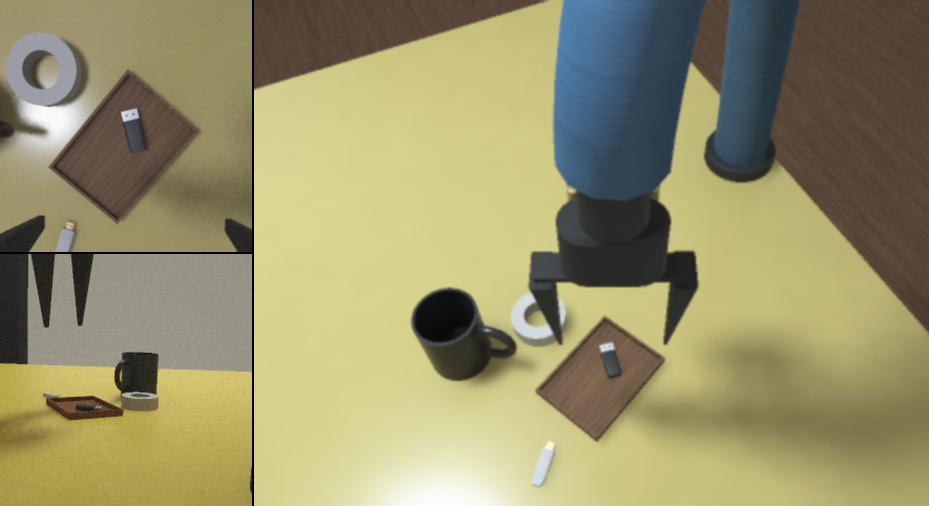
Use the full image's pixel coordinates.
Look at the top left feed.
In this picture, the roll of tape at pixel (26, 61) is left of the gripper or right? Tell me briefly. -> Left, that's it.
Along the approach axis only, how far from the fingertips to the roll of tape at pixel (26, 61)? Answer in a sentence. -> I'd say 11.3 centimetres.
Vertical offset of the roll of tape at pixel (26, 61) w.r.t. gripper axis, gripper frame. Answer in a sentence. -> Go 10.0 centimetres up.
